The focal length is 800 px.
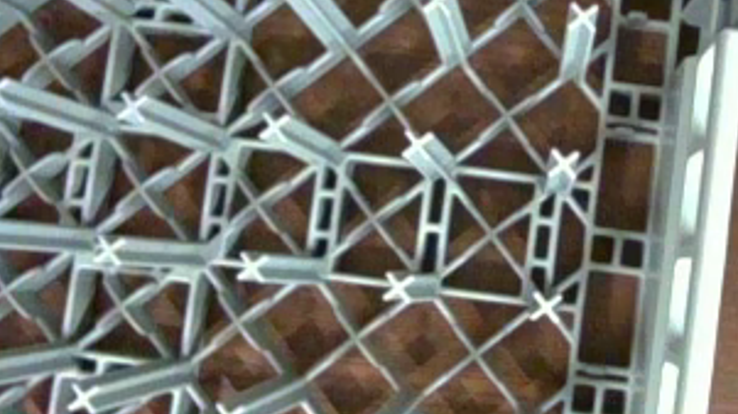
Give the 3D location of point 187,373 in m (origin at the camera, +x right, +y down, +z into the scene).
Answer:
(-0.079, 0.075, 0.378)

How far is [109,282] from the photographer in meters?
0.392

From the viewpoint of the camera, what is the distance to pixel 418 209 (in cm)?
36.9

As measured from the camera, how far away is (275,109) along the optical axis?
15.09 inches

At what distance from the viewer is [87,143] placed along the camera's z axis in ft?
1.310

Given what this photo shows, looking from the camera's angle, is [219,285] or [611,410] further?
[219,285]

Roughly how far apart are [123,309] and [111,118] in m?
0.087

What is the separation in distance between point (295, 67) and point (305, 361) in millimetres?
138

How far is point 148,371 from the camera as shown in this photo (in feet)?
1.221

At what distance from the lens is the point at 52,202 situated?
1.314 feet

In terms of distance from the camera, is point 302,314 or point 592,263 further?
point 302,314

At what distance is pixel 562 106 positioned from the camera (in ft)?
1.184

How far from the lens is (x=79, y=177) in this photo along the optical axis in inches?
15.76

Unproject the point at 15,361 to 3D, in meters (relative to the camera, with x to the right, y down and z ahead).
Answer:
(-0.140, 0.063, 0.356)

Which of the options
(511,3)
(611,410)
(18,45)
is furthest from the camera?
(18,45)

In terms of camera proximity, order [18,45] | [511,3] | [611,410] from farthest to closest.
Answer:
[18,45] > [511,3] > [611,410]

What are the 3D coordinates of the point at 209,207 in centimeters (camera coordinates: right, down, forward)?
(-7.0, 0.0, 38.5)

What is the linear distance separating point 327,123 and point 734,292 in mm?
207

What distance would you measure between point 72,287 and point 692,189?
0.279m

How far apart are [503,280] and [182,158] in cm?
16.1

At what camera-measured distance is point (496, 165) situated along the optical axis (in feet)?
1.196

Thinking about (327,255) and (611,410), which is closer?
(611,410)

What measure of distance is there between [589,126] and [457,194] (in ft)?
0.226
